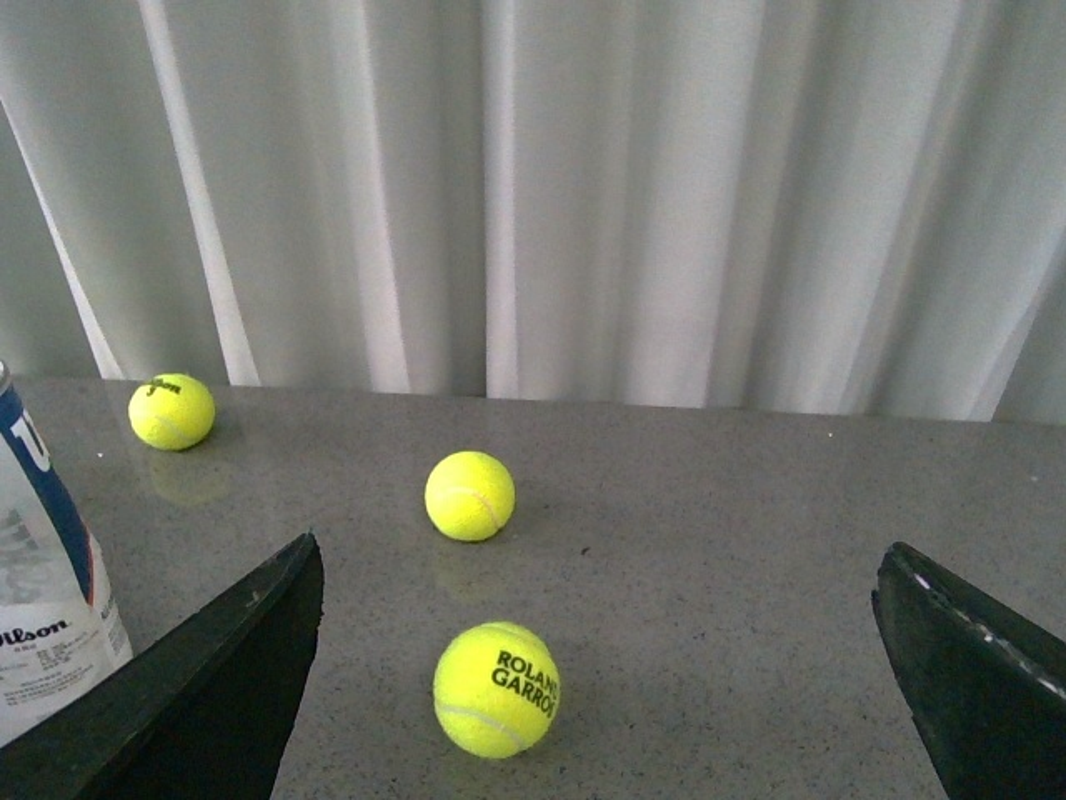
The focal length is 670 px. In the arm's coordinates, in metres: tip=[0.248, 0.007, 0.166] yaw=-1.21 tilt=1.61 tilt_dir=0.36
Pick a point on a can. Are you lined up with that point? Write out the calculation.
Can: at (42, 567)
Where the gripper would land, going straight down: below the image
Offset right in the image: about -0.225 m
Offset up in the image: about 0.142 m
Image right, in the arm's axes = (cos(yaw), sin(yaw)) = (cos(-1.21), sin(-1.21)) = (0.353, -0.936)
Image up, in the arm's axes = (-sin(yaw), cos(yaw)) = (0.936, 0.353)
Move = offset right * image right + offset up * image up = -0.225 * (0.353, -0.936) + 0.142 * (0.936, 0.353) = (0.053, 0.261) m
Target = tip + move = (0.248, 0.007) + (0.053, 0.261) = (0.301, 0.268) m
Distance to move = sqrt(0.053^2 + 0.261^2) = 0.266 m
Lined up (within 0.02 m)? 0.266 >= 0.02, so no
